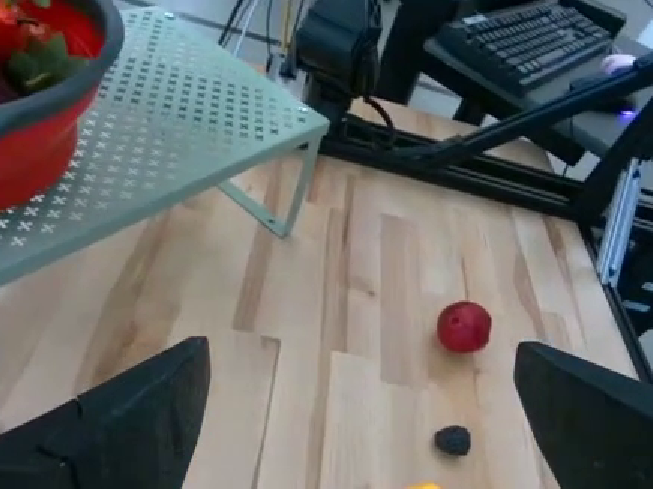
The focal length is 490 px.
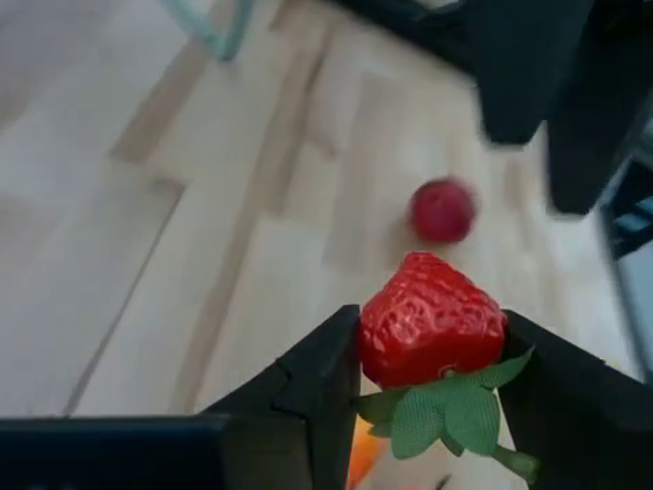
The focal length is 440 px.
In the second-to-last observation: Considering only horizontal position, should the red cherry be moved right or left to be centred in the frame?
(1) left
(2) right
1
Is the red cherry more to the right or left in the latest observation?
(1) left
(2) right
2
